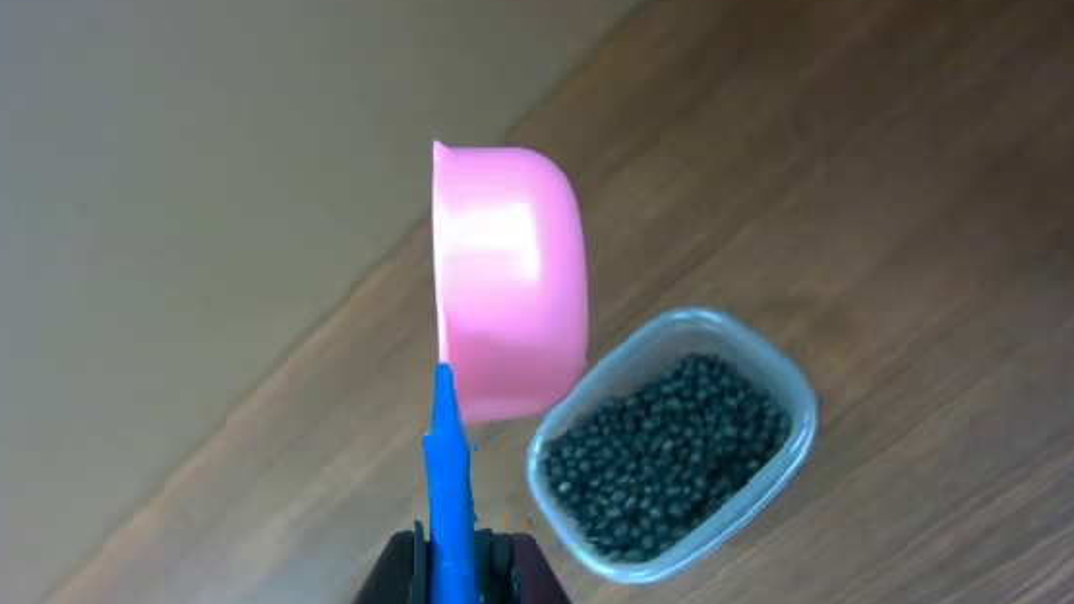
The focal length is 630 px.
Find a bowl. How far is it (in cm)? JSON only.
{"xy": [691, 332], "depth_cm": 38.8}
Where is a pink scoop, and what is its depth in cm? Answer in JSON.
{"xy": [506, 221], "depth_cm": 13.4}
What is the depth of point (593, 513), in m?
0.364
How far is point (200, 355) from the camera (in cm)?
59.8
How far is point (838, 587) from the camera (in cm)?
35.0
